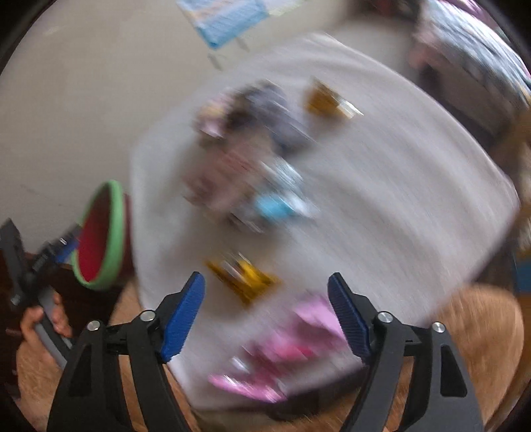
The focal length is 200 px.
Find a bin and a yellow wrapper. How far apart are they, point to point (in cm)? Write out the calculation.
Bin: at (116, 233), depth ~ 29.0 cm
Yellow wrapper: at (242, 276), depth ~ 18.6 cm
Gap across the image ~ 24.4 cm
Depth gap = 29.0 - 18.6 = 10.4 cm
Straight-line distance = sqrt(gap across the image**2 + depth gap**2) = sqrt(24.4**2 + 10.4**2) = 26.5 cm
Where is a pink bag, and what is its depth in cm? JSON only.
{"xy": [285, 352], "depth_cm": 17.7}
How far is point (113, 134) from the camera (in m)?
0.491
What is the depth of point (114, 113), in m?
0.452
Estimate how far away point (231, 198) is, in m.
0.197
